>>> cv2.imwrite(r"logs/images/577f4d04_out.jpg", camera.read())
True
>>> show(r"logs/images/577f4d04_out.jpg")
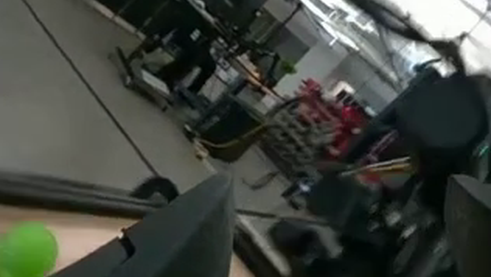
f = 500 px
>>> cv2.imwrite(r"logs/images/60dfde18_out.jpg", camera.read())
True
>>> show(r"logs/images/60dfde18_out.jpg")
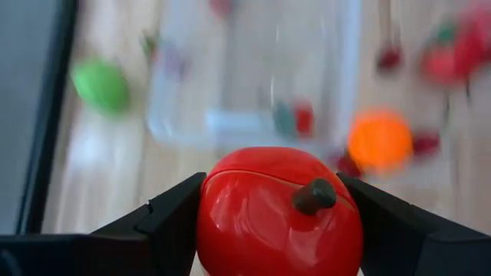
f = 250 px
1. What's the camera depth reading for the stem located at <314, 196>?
Approx. 0.06 m.
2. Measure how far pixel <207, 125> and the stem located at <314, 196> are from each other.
Approx. 0.23 m.
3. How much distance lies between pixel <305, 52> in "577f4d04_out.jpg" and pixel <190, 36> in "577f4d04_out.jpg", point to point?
Approx. 1.07 m.
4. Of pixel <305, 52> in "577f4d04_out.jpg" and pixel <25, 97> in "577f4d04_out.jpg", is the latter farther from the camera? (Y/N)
N.
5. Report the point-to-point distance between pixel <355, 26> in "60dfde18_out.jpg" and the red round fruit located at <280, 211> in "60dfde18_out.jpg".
Approx. 0.26 m.
